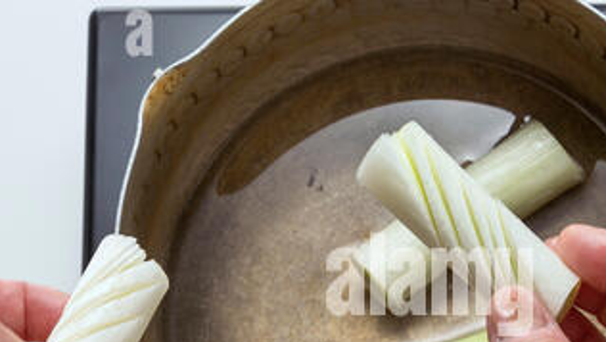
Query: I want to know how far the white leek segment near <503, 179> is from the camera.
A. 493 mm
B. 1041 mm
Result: A. 493 mm
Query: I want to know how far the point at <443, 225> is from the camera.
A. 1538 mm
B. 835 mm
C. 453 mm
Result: C. 453 mm
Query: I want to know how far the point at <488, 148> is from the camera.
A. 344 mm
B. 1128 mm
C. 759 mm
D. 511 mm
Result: D. 511 mm
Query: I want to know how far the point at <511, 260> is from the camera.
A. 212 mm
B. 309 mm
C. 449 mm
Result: C. 449 mm
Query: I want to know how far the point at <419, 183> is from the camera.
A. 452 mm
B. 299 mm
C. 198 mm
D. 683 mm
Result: A. 452 mm
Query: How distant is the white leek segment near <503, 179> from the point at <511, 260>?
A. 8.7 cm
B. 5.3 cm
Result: B. 5.3 cm
